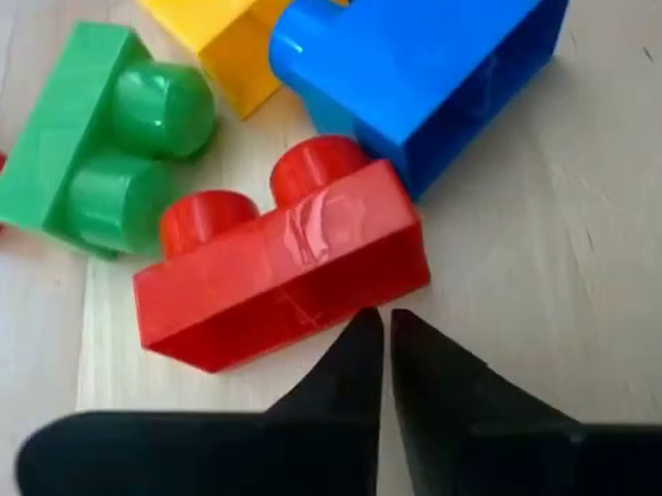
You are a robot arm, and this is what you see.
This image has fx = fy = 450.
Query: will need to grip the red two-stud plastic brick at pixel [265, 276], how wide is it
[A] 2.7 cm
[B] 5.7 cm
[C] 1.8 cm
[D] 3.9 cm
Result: D
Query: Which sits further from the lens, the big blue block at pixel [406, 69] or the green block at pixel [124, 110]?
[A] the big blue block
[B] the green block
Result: B
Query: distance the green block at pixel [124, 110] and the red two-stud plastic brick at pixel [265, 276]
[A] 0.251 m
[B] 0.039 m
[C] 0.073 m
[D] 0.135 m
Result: C
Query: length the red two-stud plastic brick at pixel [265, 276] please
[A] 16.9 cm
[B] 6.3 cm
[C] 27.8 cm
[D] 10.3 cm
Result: B
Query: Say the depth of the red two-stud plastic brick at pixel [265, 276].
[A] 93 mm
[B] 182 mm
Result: A
